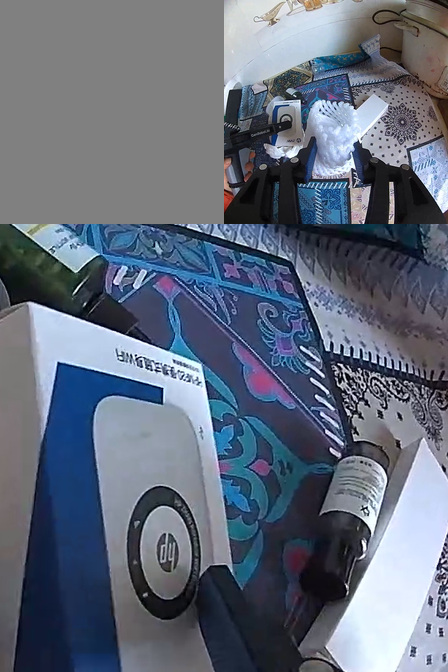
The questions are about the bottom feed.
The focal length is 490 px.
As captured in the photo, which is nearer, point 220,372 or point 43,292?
point 43,292

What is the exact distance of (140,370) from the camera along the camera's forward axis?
118 millimetres

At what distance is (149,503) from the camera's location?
11.1 centimetres

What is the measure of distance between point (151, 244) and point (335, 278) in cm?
15.5

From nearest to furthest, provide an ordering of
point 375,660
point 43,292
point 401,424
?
point 43,292
point 375,660
point 401,424

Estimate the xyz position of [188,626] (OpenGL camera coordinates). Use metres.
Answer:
(-0.007, -0.044, -0.116)

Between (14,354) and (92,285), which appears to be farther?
(92,285)

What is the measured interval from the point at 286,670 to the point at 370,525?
13.8 centimetres

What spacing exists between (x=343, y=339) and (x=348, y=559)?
15.5cm

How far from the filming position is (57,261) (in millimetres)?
145

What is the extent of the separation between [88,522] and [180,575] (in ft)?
0.110

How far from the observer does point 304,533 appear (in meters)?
0.221

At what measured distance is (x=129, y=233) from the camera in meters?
0.228

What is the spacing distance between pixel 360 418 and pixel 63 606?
0.233 m

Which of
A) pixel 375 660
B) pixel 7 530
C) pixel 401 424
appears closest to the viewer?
pixel 7 530

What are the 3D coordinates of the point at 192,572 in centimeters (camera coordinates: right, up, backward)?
(-0.7, -3.1, -12.1)

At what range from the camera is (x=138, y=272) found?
22.0cm

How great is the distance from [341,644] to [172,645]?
10.6cm

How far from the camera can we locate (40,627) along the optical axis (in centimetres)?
8.3

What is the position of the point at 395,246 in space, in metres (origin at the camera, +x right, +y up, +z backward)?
(0.134, 0.144, -0.322)

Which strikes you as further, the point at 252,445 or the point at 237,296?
the point at 237,296

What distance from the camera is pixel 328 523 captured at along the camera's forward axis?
20.9 centimetres

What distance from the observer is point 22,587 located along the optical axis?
0.278ft
